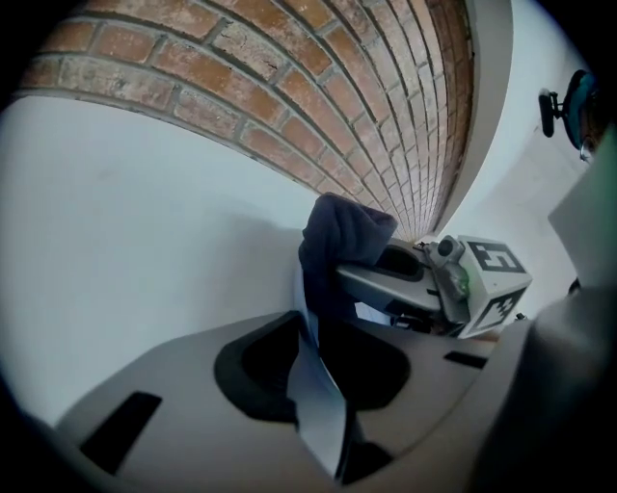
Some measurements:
Operator: Hey, which is nearer the camera, the point at [434, 203] or the point at [311, 194]?
Robot: The point at [311, 194], it seems.
Operator: Is the point at [366, 146] or the point at [241, 168] the nearer one?
Robot: The point at [241, 168] is closer.
Operator: how much behind the point at [181, 224] is the point at [434, 246]
Robot: 1.0 in.
Operator: Please tell me the depth of the point at [356, 287] as seen from the camera.
Robot: It's about 4.6 in away.
Operator: From the point at [356, 287], how far is the point at [434, 203]?
Robot: 52.3 in
